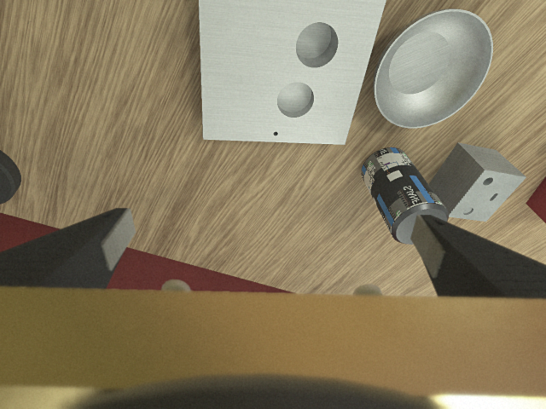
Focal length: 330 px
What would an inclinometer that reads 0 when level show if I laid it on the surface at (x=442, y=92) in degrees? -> 38 degrees.
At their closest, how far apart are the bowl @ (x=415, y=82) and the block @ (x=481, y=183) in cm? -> 8 centimetres.
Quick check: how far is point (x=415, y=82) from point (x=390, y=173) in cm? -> 11 centimetres.
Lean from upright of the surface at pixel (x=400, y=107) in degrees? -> 49 degrees.
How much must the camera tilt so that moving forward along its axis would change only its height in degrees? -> 42 degrees.
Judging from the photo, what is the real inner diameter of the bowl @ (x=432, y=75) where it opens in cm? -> 12 centimetres.
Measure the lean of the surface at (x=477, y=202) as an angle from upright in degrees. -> 90 degrees.
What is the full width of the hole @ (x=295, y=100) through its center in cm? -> 4 centimetres.
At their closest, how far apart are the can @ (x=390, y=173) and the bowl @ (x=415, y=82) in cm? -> 5 centimetres.
